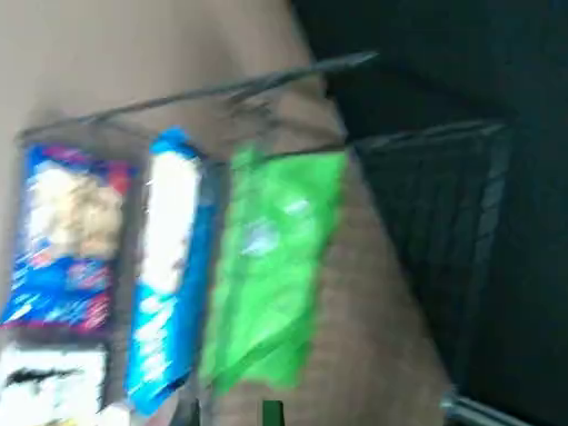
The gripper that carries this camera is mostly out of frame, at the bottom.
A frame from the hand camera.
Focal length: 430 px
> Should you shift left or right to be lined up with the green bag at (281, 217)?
right
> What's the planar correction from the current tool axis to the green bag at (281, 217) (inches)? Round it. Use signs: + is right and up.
(1, 3)
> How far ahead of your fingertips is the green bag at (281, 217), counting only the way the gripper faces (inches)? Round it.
2
